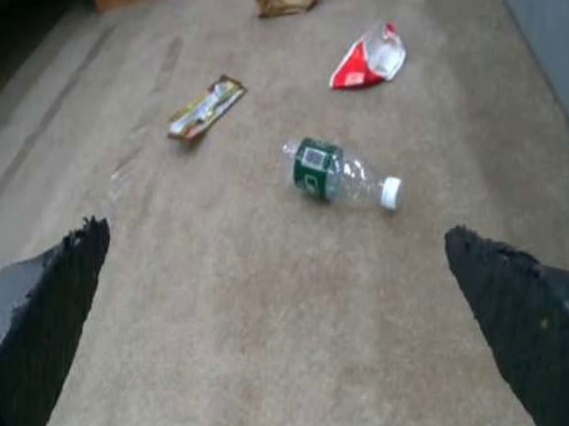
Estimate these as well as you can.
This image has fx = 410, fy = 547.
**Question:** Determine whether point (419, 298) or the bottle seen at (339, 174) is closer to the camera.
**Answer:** point (419, 298)

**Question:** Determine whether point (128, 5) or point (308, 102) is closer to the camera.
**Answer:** point (308, 102)

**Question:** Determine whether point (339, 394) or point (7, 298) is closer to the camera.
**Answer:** point (7, 298)

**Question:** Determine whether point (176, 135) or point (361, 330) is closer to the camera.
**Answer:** point (361, 330)

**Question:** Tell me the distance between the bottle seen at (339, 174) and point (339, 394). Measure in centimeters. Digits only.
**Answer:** 23.5

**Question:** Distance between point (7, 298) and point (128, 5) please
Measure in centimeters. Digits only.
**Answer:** 157.3

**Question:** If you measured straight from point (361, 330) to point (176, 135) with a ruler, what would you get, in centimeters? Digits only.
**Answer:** 46.1

